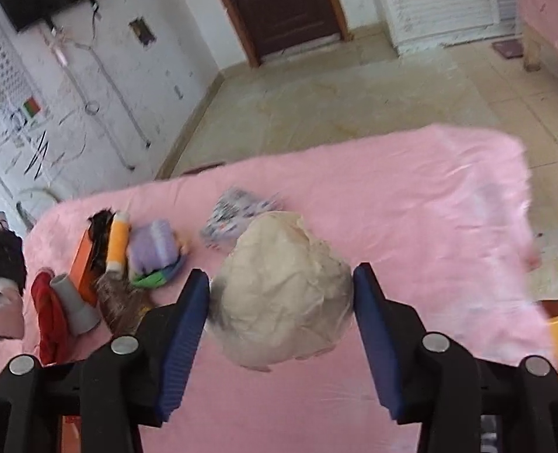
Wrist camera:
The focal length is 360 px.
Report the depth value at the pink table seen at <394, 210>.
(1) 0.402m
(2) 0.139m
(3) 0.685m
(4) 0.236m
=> 4
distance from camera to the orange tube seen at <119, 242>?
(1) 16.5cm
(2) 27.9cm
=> 2
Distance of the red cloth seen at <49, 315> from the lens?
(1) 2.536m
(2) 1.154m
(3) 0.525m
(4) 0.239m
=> 4
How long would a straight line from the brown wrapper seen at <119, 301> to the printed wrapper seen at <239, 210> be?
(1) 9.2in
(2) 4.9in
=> 2
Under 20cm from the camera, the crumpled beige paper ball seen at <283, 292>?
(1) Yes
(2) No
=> 1
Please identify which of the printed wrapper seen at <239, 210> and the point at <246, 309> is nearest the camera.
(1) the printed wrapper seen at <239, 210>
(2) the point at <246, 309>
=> 2
